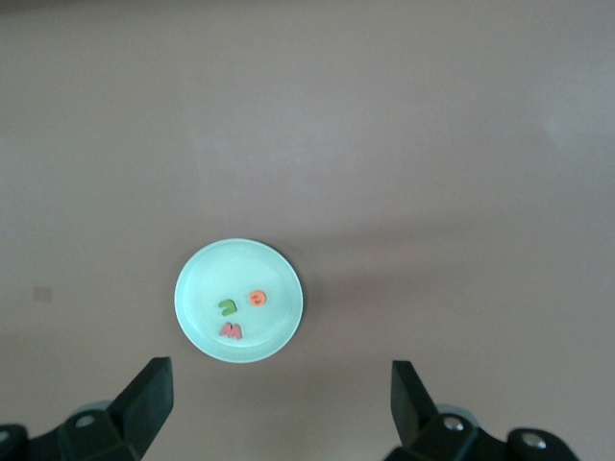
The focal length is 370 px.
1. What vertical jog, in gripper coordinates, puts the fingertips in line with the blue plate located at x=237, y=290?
Down by 8.3 centimeters.
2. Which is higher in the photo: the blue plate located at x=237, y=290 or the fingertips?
The blue plate located at x=237, y=290.
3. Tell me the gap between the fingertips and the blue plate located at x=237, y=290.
44.2 centimeters.
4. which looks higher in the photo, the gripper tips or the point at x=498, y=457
The gripper tips.
